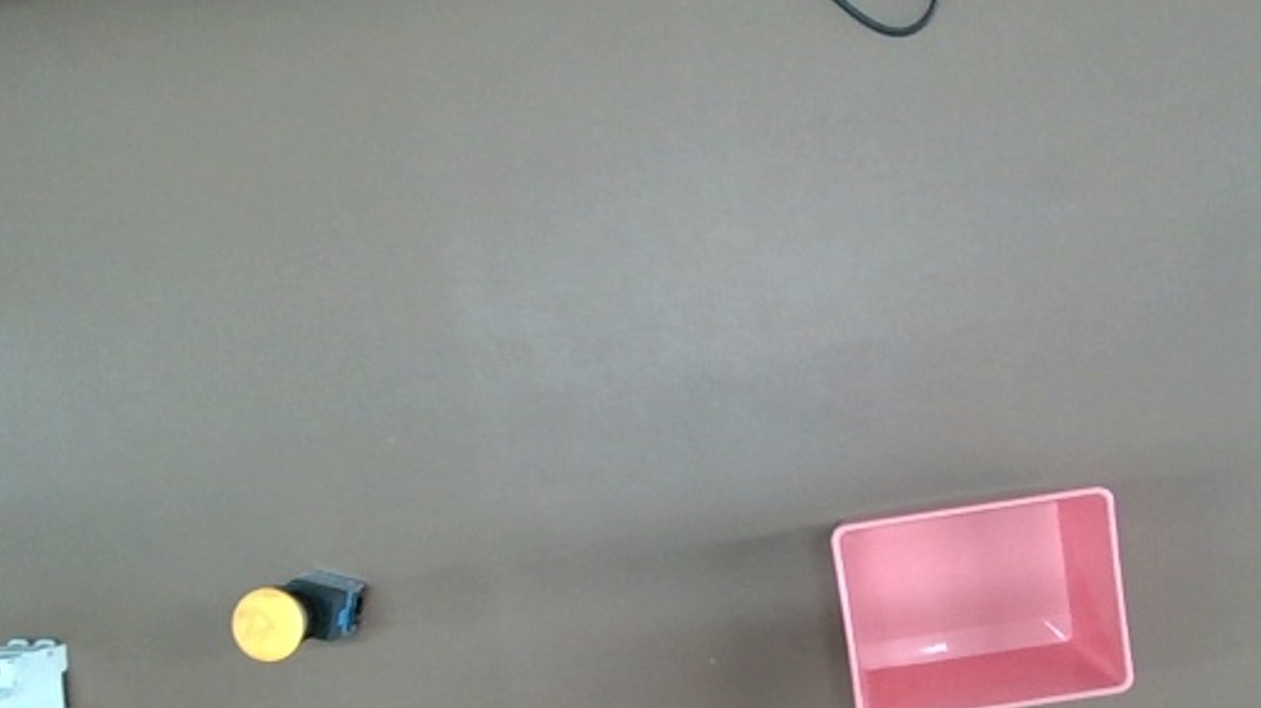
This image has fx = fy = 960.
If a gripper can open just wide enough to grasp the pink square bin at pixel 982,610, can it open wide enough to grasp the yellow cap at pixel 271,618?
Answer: yes
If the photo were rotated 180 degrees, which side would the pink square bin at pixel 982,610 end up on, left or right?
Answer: left
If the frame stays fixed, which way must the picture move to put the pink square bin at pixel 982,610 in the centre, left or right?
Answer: left
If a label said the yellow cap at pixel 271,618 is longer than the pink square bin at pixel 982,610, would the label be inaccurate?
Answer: yes
